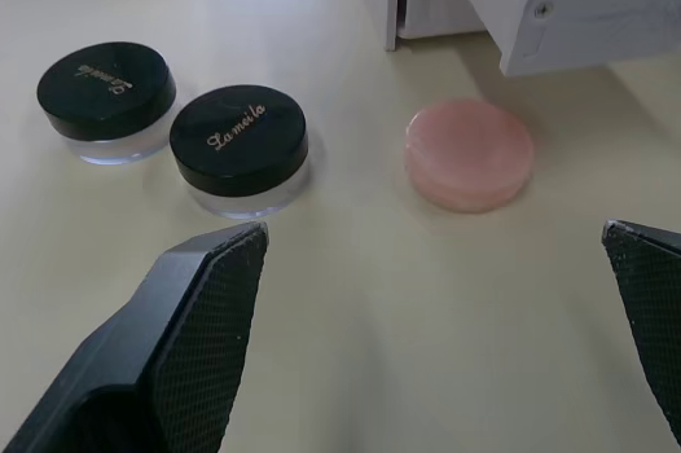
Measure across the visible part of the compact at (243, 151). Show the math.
Real size ≈ 4.9 cm
Edges: (177, 162), (306, 141)
Size in pixels = √((306 − 177)² + (162 − 141)²) = 131 px
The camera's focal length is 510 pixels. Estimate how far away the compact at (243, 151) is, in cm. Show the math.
Distance from the camera = focal length × real size / size in pixels = 510 × 4.9 / 131 = 19.1 cm
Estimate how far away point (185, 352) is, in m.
0.064
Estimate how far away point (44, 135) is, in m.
0.223
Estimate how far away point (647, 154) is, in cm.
22.7
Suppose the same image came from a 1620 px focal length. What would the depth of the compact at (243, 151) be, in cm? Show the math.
Distance from the camera = focal length × real size / size in pixels = 1620 × 4.9 / 131 = 60.6 cm
